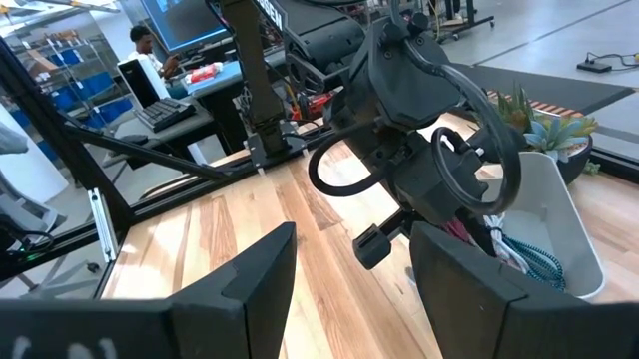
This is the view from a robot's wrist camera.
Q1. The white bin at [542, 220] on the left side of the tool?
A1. no

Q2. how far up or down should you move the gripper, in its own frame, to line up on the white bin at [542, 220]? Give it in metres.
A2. down 0.116 m

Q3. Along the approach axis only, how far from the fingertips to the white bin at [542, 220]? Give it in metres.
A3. about 0.230 m

